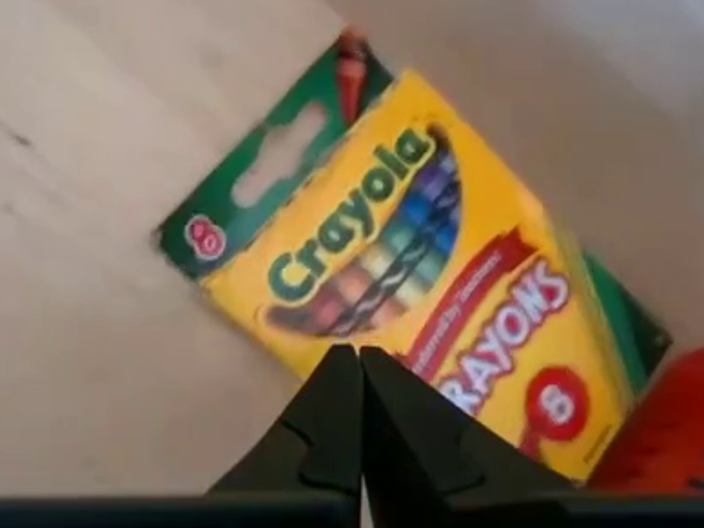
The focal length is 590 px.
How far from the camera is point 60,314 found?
11.8 centimetres

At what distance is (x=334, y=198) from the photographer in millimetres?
131

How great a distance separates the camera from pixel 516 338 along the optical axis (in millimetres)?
140

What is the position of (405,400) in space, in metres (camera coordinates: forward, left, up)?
(0.082, -0.007, -0.019)

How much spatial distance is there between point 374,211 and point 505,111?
0.052m

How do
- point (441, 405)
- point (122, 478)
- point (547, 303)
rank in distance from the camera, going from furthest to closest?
1. point (547, 303)
2. point (122, 478)
3. point (441, 405)

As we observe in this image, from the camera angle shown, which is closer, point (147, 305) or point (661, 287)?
point (147, 305)

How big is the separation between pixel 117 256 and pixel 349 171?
5.4 cm

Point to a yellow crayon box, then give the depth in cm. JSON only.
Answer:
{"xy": [429, 294], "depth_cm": 13.4}

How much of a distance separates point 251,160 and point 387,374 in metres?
0.063

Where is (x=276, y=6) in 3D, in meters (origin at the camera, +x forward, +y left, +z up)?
(0.141, 0.018, 0.062)

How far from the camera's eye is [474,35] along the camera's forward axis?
6.24 inches

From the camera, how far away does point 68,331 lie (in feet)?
0.387

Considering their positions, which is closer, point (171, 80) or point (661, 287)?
point (171, 80)

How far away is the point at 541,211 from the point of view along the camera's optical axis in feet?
0.483

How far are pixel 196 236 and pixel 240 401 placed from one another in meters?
0.037

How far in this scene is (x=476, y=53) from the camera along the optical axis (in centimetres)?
15.8

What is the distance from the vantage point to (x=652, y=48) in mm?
178
